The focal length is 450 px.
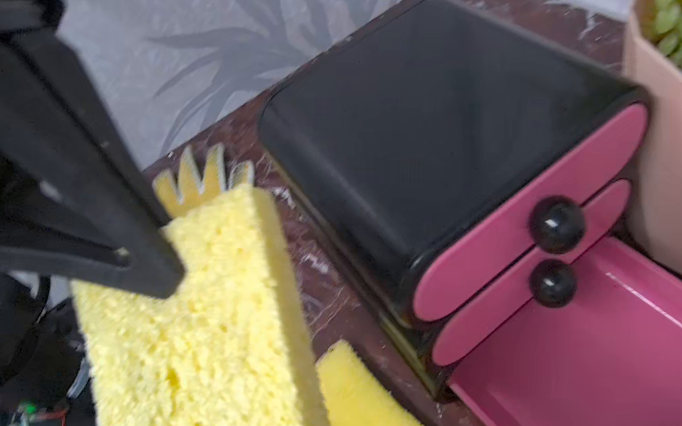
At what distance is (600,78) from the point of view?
0.247 meters

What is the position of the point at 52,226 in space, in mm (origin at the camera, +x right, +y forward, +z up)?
(-95, 169, -5)

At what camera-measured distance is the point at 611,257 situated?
0.338 m

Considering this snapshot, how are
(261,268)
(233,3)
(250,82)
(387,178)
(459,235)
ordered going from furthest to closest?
(250,82), (233,3), (387,178), (459,235), (261,268)

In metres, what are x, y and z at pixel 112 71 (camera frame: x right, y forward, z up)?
(-0.298, 0.678, 0.174)

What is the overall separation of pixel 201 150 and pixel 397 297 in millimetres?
503

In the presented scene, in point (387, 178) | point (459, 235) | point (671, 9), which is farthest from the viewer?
point (671, 9)

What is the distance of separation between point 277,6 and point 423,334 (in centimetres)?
61.2

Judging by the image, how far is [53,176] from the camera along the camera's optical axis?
0.145m

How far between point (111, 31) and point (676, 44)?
64.5 centimetres

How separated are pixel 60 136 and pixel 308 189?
0.536 feet

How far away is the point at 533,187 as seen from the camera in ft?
0.744

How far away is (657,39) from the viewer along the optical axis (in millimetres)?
301

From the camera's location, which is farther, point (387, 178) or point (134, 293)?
point (387, 178)

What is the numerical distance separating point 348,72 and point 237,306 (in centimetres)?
21.9

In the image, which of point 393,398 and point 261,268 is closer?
point 261,268

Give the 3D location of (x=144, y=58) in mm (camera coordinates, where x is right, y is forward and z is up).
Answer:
(-262, 687, 195)

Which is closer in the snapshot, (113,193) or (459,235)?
(113,193)

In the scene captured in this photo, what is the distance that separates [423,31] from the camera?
0.329 metres

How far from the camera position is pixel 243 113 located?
0.690 metres

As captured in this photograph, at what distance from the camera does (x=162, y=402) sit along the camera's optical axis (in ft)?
0.482

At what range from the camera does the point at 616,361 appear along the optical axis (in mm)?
307

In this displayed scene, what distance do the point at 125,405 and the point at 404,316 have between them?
0.131 m
